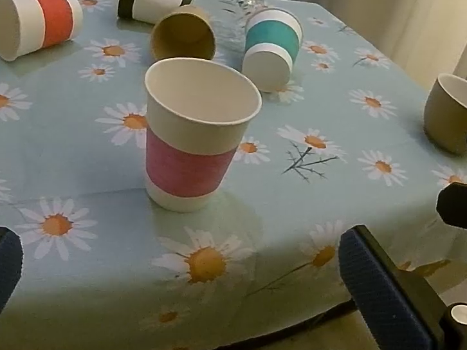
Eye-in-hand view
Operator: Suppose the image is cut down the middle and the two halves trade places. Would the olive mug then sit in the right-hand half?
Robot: No.
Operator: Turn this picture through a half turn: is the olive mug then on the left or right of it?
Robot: Left.
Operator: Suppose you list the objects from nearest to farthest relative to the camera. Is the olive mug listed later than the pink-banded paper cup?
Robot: Yes.
